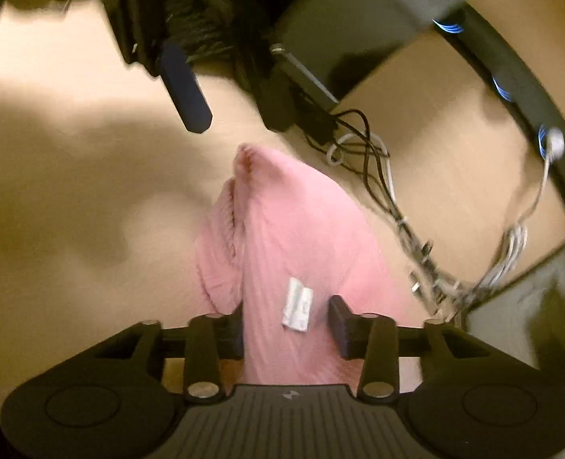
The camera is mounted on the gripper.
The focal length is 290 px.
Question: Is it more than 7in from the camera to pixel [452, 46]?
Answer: Yes

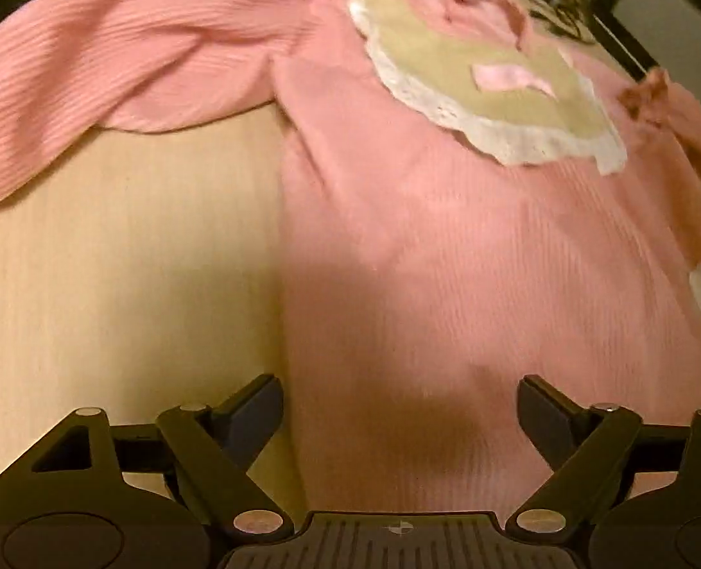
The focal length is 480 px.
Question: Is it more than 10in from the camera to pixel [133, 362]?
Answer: No

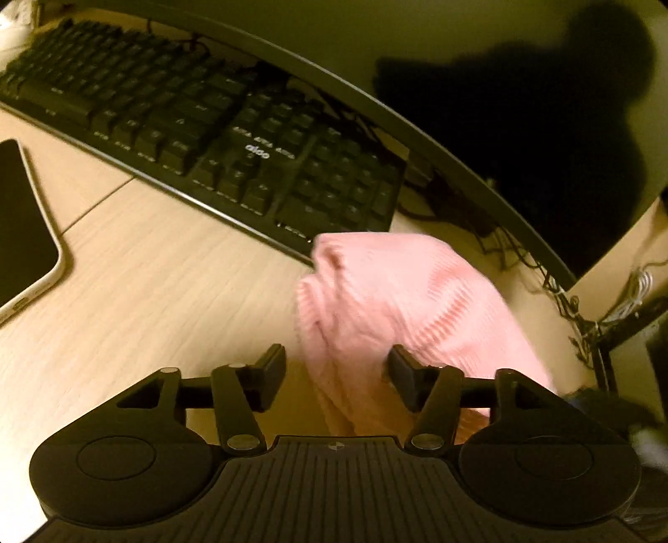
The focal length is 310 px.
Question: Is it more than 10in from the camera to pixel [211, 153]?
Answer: No

